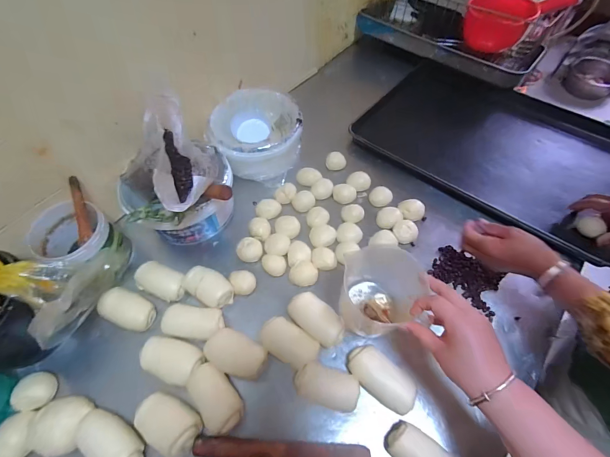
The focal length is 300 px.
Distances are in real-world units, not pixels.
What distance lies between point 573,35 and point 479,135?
6.435 ft

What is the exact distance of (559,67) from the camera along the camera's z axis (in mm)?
2033

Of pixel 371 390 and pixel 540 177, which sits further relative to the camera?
pixel 540 177

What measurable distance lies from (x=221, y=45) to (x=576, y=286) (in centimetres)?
74.6

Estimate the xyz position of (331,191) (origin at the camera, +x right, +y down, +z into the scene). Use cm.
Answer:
(5.8, -8.3, 67.4)

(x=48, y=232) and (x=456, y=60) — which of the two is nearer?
(x=48, y=232)

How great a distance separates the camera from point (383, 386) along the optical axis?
17.92 inches

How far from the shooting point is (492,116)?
78.8 centimetres

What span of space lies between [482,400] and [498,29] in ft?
2.943

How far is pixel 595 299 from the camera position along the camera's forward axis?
379mm

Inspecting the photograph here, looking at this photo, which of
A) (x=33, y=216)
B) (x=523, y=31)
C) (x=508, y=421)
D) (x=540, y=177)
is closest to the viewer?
(x=508, y=421)

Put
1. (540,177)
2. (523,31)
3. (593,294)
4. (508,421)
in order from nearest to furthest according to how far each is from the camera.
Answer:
(508,421), (593,294), (540,177), (523,31)

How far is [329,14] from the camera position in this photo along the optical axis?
0.856 meters

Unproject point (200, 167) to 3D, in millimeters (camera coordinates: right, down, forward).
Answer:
(-152, -88, 440)

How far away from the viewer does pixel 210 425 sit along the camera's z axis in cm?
42.9

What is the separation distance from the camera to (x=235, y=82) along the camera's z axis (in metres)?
0.714

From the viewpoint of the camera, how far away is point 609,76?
187.3 cm

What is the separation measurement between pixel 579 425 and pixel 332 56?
106.0 cm

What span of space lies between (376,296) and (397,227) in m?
0.159

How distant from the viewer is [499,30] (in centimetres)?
78.5

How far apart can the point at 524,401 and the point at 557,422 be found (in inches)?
1.15

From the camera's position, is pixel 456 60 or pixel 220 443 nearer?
pixel 220 443

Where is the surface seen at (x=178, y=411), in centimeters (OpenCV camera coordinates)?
(-18.4, 26.7, 44.4)
